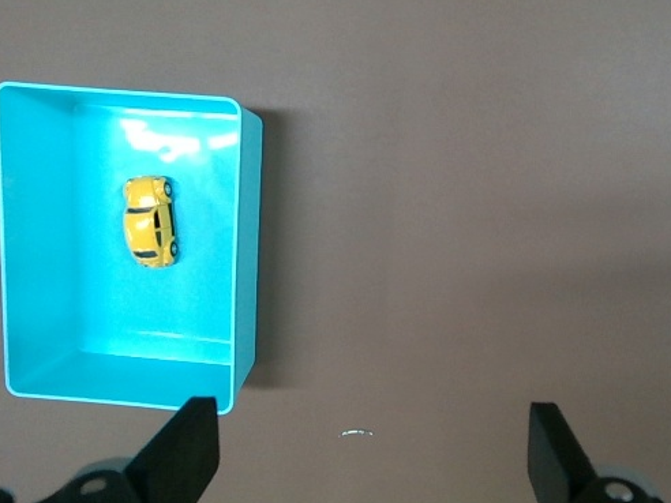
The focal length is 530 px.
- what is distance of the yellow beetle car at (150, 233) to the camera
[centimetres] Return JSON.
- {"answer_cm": 58.3}
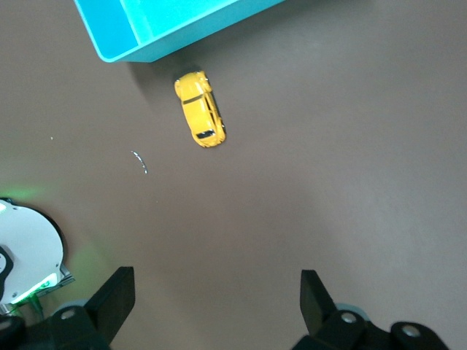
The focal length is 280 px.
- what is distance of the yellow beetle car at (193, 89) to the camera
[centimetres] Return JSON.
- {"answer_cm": 38.3}
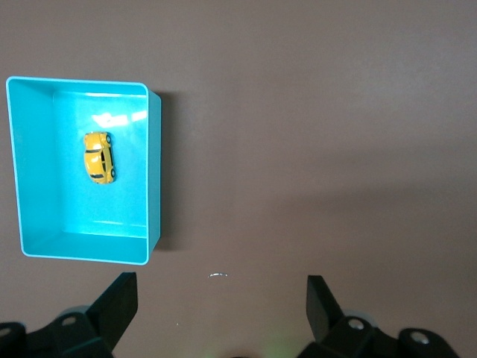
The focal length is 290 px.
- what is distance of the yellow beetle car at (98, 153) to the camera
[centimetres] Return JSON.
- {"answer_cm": 55.8}
